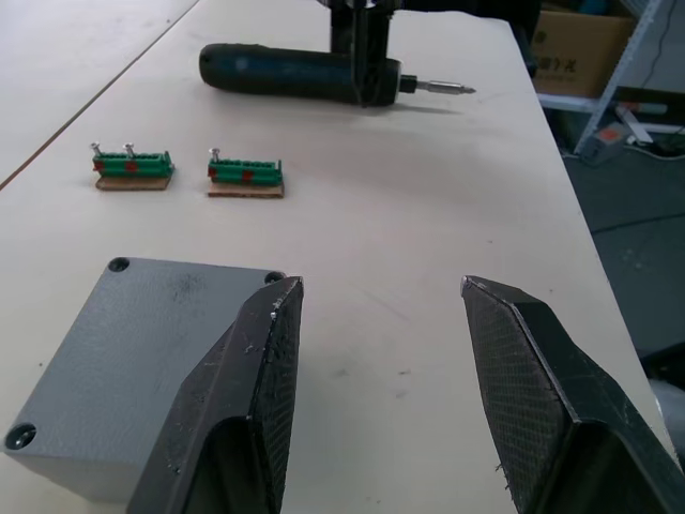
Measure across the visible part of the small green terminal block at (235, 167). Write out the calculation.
Physical span ~ 4.7 cm
Opposite edges: (209, 164), (281, 174)
Span in pixels = sqrt((281 - 209)**2 + (174 - 164)**2) = 73 px
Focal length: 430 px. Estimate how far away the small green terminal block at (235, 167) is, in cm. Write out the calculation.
Depth = focal length * physical span / span in pixels = 430 * 4.7 / 73 = 27.7 cm
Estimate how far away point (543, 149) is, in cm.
34.8
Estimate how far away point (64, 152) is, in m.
0.303
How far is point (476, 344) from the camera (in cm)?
9.2
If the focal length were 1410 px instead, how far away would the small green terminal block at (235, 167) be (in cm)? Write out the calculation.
Depth = focal length * physical span / span in pixels = 1410 * 4.7 / 73 = 90.8 cm
